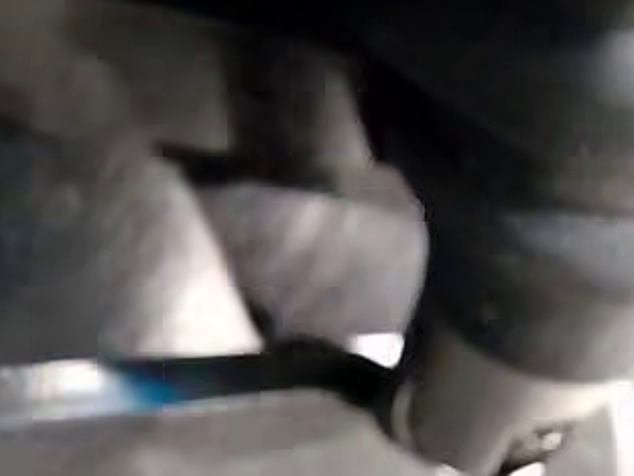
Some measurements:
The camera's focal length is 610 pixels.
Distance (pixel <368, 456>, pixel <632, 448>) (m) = 0.082
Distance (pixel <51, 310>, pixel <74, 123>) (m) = 0.032
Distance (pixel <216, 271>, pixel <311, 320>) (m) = 0.022
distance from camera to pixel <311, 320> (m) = 0.121
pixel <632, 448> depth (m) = 0.164
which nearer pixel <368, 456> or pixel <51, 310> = pixel <51, 310>
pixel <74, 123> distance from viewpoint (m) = 0.102
